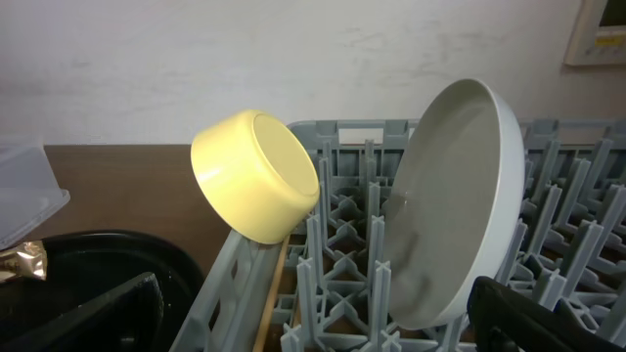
Along the tool axis, the gold-brown wrapper sits beyond the tool tip by 19 cm.
In the left-right direction, the gold-brown wrapper is displaced from the claw by 31 cm left.
The plate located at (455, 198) is at a depth of 24 cm.
Relative to my fingers, the plate is on my right.
